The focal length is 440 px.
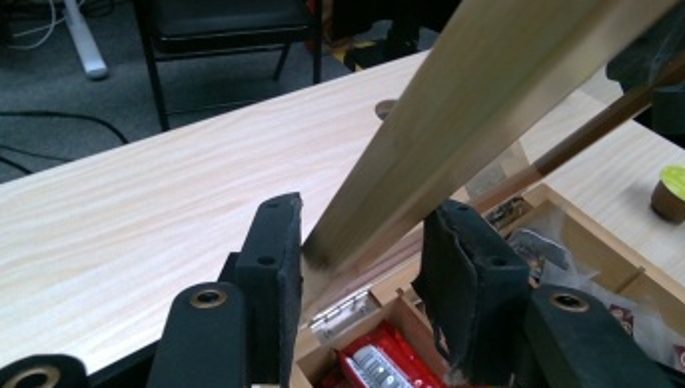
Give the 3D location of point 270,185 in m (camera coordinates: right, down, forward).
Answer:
(-0.063, -0.008, 0.377)

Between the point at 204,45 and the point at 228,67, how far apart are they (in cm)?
63.9

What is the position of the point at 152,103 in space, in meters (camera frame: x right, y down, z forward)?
(-0.629, -0.300, 1.422)

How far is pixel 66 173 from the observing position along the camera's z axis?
1.166 feet

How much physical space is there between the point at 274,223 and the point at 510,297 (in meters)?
0.047

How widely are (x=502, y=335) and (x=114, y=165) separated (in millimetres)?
372

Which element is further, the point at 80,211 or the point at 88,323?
the point at 80,211

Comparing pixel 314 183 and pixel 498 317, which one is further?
pixel 314 183

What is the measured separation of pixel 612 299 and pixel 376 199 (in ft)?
0.758

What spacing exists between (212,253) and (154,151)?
0.130 m

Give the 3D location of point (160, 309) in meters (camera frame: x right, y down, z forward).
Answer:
(-0.122, 0.077, 0.283)

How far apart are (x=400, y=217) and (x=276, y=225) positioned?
0.026 m

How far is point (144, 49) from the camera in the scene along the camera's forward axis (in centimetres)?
100.2

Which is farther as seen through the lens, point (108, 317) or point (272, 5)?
point (272, 5)

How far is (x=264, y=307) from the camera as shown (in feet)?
0.247

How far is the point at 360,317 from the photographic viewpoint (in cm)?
21.9

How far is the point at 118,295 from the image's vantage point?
28.6 centimetres

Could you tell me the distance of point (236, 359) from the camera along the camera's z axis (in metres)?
0.057

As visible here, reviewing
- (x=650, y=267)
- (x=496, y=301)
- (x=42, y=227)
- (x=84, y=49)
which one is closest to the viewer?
(x=496, y=301)

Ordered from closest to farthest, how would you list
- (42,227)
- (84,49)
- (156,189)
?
(42,227)
(156,189)
(84,49)

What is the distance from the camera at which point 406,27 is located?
1.584m

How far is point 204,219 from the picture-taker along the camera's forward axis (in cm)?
34.1

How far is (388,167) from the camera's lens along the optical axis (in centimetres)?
7.7
